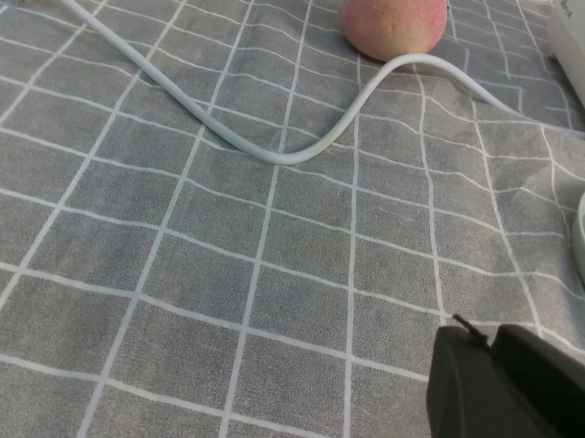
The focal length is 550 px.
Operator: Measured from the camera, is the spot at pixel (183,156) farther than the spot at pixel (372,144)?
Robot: no
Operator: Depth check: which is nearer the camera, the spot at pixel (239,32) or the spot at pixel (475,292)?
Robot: the spot at pixel (475,292)
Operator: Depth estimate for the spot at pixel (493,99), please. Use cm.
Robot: 41.5cm
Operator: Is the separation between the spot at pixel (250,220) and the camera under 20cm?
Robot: no
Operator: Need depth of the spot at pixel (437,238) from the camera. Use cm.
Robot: 29.4cm
